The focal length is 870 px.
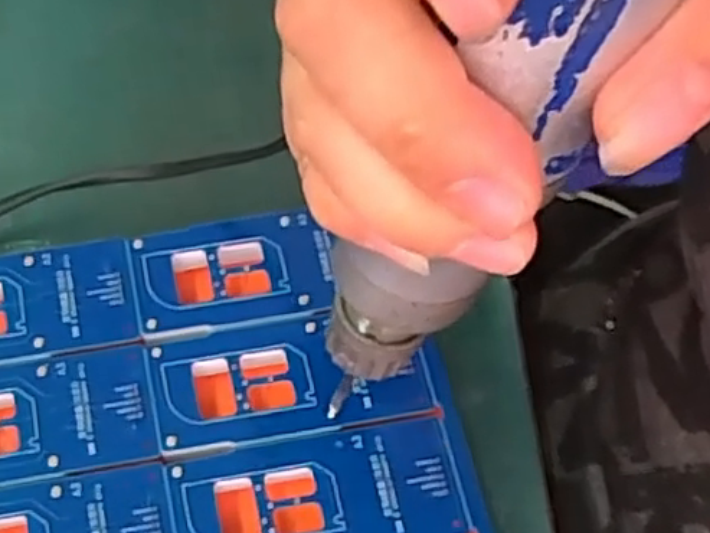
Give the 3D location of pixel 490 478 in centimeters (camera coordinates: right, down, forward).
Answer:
(4.5, 7.2, 29.7)

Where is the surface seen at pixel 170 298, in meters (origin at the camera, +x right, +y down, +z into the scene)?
(-0.062, 0.011, 0.289)

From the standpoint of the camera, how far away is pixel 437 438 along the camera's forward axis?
279 mm

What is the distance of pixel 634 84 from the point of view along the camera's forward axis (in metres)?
0.15

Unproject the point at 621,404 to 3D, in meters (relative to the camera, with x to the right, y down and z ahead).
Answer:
(0.086, 0.046, 0.302)

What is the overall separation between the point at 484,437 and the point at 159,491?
113mm

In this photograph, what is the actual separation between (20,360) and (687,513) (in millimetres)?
210

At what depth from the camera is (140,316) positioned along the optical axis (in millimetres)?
281

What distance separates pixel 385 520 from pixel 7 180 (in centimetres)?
18.5

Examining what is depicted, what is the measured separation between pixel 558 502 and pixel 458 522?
0.07 meters

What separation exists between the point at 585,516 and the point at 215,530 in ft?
0.45

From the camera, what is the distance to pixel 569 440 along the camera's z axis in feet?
1.08

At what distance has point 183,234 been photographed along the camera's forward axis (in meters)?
0.30

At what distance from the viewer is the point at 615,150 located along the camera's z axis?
152 millimetres

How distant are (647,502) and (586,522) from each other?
3.3 cm

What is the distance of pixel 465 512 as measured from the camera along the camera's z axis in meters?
0.27

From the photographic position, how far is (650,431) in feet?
0.94

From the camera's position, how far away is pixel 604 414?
0.31 meters
